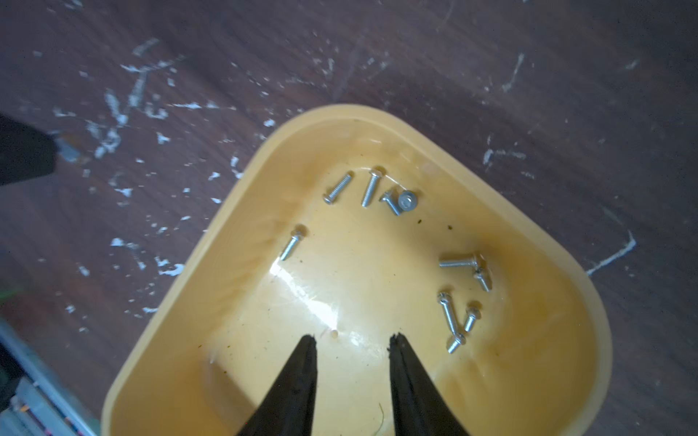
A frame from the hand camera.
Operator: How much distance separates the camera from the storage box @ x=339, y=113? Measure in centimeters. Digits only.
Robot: 10.2
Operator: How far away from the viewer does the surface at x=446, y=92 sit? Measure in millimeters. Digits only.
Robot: 154
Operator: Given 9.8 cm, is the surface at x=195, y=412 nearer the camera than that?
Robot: Nope
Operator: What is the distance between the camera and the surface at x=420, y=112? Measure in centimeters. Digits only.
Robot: 15.8
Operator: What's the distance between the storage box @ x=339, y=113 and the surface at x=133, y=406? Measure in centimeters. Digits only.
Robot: 19.1
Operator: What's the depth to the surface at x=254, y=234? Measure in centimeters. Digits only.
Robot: 15.0
